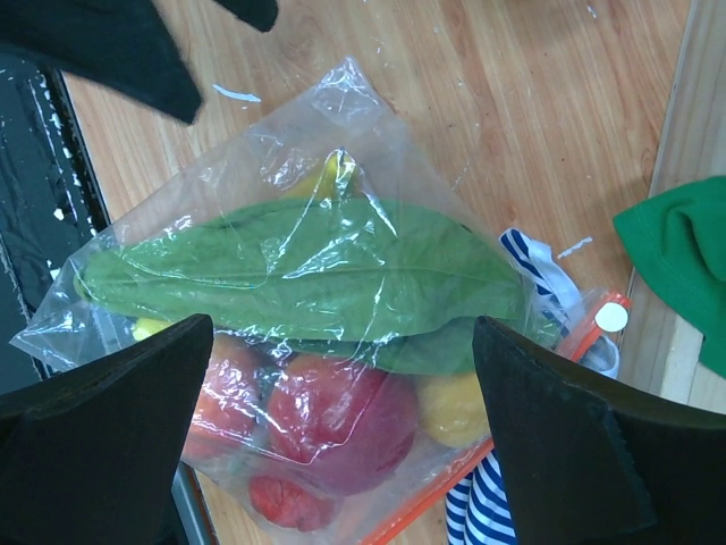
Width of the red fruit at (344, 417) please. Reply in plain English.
Just about 0.071 meters.
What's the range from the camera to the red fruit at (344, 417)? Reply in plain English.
Estimated at 0.202 meters.
